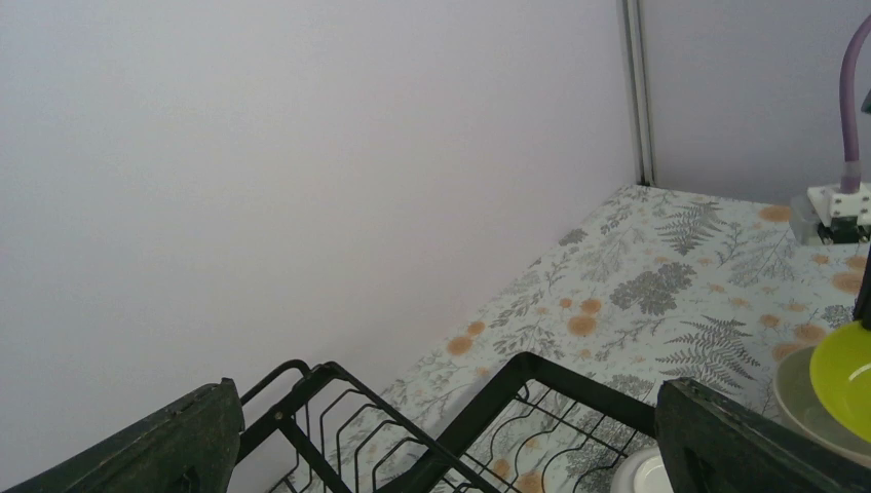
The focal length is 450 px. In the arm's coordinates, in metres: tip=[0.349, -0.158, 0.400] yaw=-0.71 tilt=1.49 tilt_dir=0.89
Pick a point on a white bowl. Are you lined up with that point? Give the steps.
White bowl: pixel (805, 416)
Where the gripper would land, going straight down: below the picture
Offset right in the picture ≈ 0.220 m
Offset up in the picture ≈ 0.195 m
Picture right, in the arm's axes = (cos(yaw), sin(yaw)) = (cos(-0.71), sin(-0.71)) = (0.758, -0.652)
Picture up, in the arm's axes = (-sin(yaw), cos(yaw)) = (0.652, 0.758)
Move = offset right × picture right + offset up × picture up = 0.220 × (0.758, -0.652) + 0.195 × (0.652, 0.758) = (0.294, 0.004) m
New position = tip + move = (0.349, -0.158) + (0.294, 0.004) = (0.643, -0.154) m
Distance to move = √(0.294² + 0.004²) = 0.294 m
Lined up (within 0.02 m)? 0.294 ≥ 0.02, so no
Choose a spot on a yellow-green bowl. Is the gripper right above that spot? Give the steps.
Yellow-green bowl: pixel (842, 354)
Where the gripper would land, going straight down: below the picture
Offset right in the picture ≈ 0.257 m
Offset up in the picture ≈ 0.213 m
Picture right, in the arm's axes = (cos(yaw), sin(yaw)) = (cos(-0.71), sin(-0.71)) = (0.758, -0.652)
Picture up, in the arm's axes = (-sin(yaw), cos(yaw)) = (0.652, 0.758)
Move = offset right × picture right + offset up × picture up = 0.257 × (0.758, -0.652) + 0.213 × (0.652, 0.758) = (0.334, -0.006) m
New position = tip + move = (0.349, -0.158) + (0.334, -0.006) = (0.683, -0.164) m
Distance to move = √(0.334² + (-0.006)²) = 0.334 m
Lined up (within 0.02 m)? 0.334 ≥ 0.02, so no
